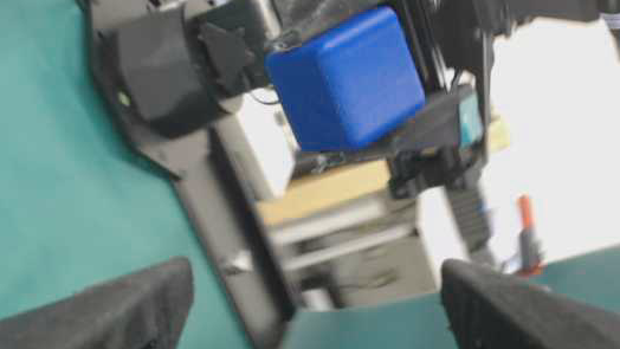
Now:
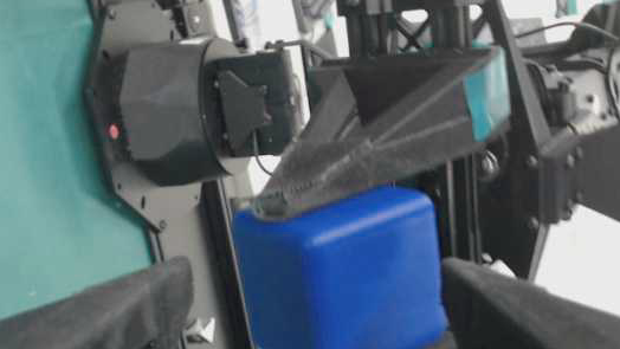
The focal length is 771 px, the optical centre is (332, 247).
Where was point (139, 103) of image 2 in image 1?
[139, 69]
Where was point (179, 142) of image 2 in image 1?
[180, 95]
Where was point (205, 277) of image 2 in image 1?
[228, 216]
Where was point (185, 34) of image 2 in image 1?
[159, 5]
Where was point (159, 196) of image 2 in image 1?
[174, 147]
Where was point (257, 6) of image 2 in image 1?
out of view
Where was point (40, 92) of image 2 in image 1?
[56, 76]
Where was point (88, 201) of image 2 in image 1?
[116, 163]
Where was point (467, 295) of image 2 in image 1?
on the gripper
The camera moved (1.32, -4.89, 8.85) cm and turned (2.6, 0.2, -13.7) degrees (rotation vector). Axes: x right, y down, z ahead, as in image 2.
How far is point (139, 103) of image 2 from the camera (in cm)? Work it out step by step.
Same point in image 1: (139, 69)
Lens distortion: small
With the camera's turn undone = (139, 69) rotated by (-2.6, -0.2, 13.7) degrees = (181, 65)
Shift in x = 181 - 139 = 42 px
Pixels from centre = 181 - 332 = -151 px
Depth = (focal length * move right - pixels from centre * move ahead) / shift = (771 * 1.32 - (-151) * 8.85) / 42 = (1017.72 - (-1336.35)) / 42 = 2354.07 / 42 = 56.0 cm
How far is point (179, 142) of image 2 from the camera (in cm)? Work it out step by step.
Same point in image 1: (180, 95)
Lens distortion: small
With the camera's turn undone = (180, 95) rotated by (-2.6, -0.2, 13.7) degrees = (214, 99)
Shift in y = 99 - 142 = -43 px
Pixels from centre = 99 - 247 = -148 px
Depth = (focal length * move down - pixels from centre * move ahead) / shift = (771 * (-4.89) - (-148) * 8.85) / (-43) = (-3770.19 - (-1309.8)) / (-43) = -2460.39 / (-43) = 57.2 cm
